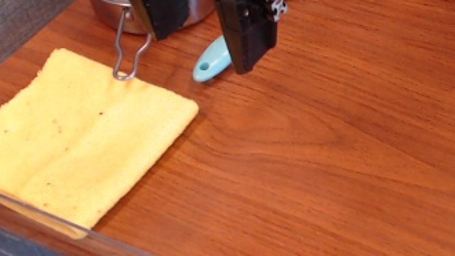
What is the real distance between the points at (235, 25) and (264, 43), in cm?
3.4
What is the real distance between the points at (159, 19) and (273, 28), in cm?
6.3
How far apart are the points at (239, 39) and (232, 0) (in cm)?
2.2
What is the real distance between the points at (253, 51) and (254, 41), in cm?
1.2
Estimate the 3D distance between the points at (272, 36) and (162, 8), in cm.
6.0
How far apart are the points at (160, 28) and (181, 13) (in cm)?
1.6
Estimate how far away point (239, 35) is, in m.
0.38
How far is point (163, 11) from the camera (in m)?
0.42
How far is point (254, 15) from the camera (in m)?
0.38
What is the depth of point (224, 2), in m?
0.37
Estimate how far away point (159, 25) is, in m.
0.42
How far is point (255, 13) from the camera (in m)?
0.38
